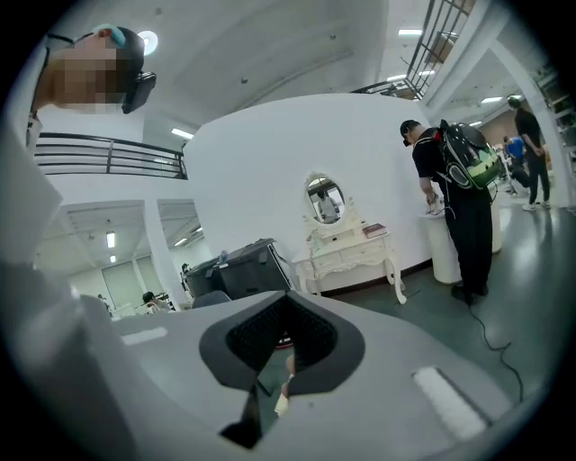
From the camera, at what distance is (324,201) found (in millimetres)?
1629

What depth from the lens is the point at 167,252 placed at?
5.742 ft

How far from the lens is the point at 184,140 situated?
157.99 inches

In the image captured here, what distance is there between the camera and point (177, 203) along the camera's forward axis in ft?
7.614

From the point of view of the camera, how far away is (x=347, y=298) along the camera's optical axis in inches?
60.55

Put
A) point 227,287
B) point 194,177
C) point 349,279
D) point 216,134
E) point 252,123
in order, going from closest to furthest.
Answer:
point 227,287
point 349,279
point 252,123
point 216,134
point 194,177

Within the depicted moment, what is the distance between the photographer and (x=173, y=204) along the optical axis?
232.8cm

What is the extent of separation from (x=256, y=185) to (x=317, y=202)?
91.2 centimetres

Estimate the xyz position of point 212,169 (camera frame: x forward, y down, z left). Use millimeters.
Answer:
(2201, -1035, 1378)

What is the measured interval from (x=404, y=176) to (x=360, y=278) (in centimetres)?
136.4

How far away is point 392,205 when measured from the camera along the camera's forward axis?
1.335 meters

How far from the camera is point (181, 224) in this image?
4.428 metres

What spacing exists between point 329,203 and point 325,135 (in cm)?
87.0

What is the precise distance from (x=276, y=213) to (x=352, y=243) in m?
1.045

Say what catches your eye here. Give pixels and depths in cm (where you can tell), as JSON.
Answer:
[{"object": "backpack", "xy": [471, 153]}, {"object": "dressing table", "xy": [352, 255], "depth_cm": 118.2}]

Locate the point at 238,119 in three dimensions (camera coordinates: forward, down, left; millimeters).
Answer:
(1916, -1845, 868)

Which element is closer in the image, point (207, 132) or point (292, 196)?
point (292, 196)

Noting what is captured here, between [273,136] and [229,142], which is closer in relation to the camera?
[273,136]
